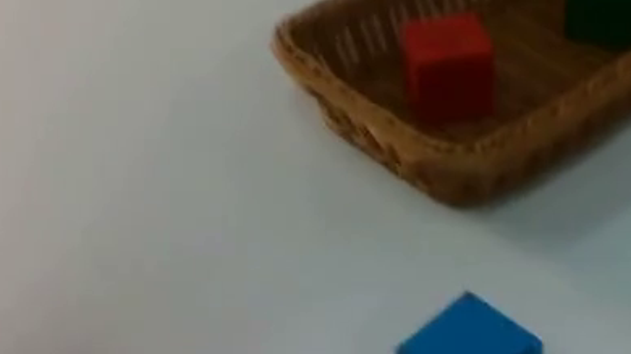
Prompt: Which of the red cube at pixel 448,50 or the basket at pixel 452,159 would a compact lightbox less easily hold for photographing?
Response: The basket.

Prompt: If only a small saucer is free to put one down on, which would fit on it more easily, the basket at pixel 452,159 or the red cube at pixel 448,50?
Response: The red cube.

